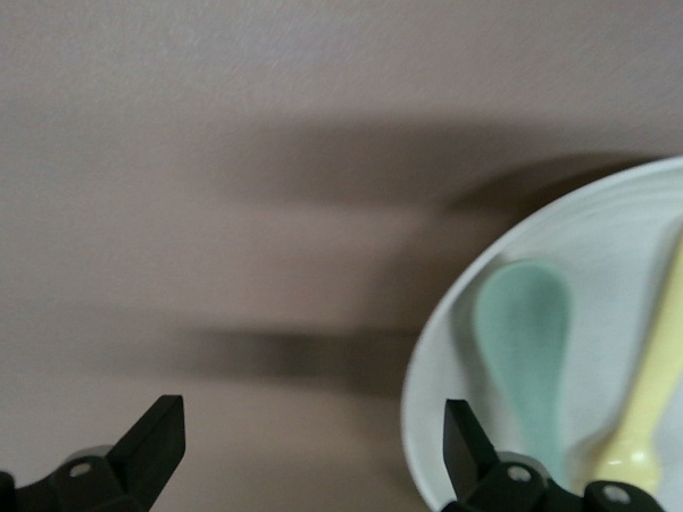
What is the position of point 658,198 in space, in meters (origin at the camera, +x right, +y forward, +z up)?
(0.116, 0.160, 0.021)

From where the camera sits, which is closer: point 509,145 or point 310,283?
point 509,145

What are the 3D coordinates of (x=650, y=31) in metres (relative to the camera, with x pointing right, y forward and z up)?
(0.101, 0.143, 0.074)

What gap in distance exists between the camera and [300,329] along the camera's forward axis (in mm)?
190

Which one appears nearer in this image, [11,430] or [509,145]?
[509,145]

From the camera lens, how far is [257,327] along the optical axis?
0.190 m

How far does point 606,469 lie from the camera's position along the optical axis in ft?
0.647

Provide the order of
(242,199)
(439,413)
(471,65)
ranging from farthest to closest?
(439,413)
(242,199)
(471,65)

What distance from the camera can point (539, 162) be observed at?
16.2cm

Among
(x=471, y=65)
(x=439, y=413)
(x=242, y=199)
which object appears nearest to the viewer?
(x=471, y=65)

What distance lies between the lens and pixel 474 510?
87mm

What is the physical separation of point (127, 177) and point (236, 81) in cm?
5.7

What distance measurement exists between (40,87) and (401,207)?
0.140 metres

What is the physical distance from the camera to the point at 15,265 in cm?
18.4

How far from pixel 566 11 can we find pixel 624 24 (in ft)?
0.064

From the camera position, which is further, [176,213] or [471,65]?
[176,213]

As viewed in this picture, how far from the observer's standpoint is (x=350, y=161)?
0.164 m

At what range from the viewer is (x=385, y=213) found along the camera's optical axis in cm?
17.1

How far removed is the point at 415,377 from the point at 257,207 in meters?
0.094

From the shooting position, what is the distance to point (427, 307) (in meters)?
0.186

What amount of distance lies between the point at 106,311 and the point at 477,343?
0.159m

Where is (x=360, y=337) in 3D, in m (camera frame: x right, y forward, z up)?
(0.008, 0.191, -0.035)

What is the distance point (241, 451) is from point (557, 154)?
0.625 feet
